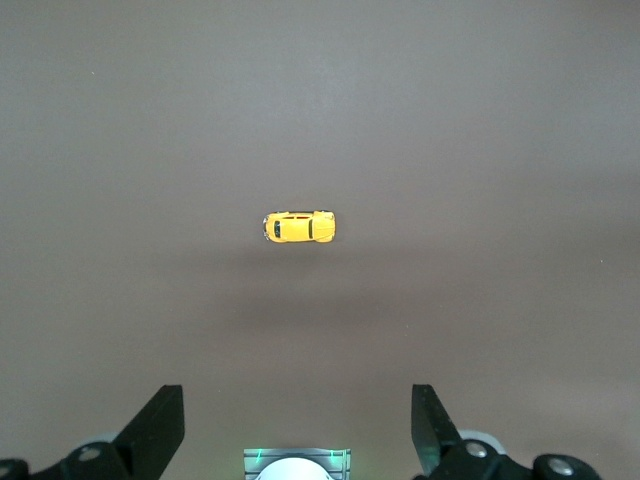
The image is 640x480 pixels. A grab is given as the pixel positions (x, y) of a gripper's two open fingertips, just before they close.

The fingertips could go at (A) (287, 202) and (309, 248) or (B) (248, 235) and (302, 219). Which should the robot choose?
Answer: A

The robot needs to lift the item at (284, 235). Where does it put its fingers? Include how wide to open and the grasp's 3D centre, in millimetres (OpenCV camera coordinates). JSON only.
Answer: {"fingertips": [[298, 206], [298, 244]], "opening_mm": 60, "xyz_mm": [-38, -28, 602]}

